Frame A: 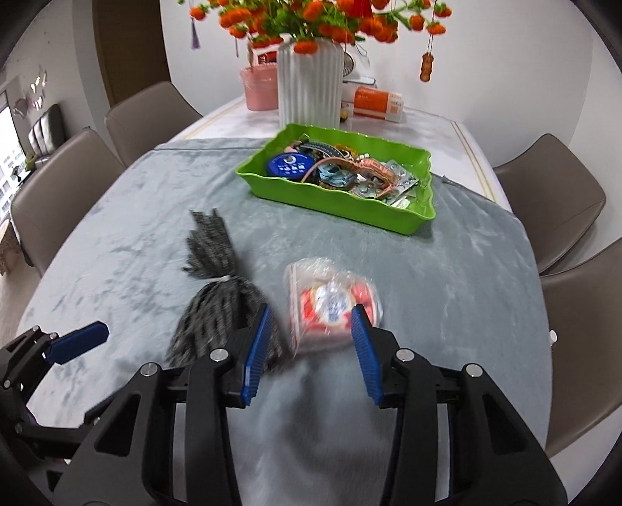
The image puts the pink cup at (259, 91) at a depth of 528 millimetres.
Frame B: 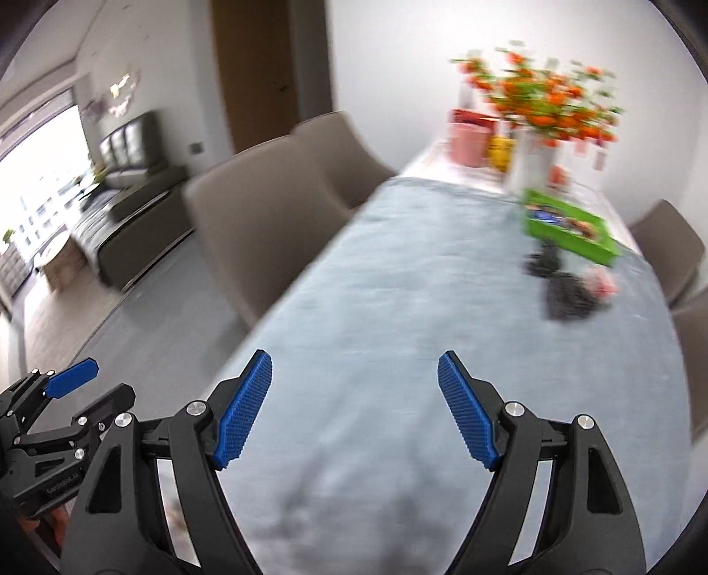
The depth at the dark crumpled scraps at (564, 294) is 320 millimetres.
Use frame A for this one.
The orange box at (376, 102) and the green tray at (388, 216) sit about 423 millimetres from each other.
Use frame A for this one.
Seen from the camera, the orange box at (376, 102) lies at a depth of 505 millimetres.
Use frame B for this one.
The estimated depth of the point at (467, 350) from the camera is 312 millimetres.
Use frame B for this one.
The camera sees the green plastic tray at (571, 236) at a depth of 418 millimetres.
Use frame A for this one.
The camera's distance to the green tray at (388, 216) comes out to 256 millimetres.
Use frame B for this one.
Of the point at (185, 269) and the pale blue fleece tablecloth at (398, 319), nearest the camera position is the pale blue fleece tablecloth at (398, 319).
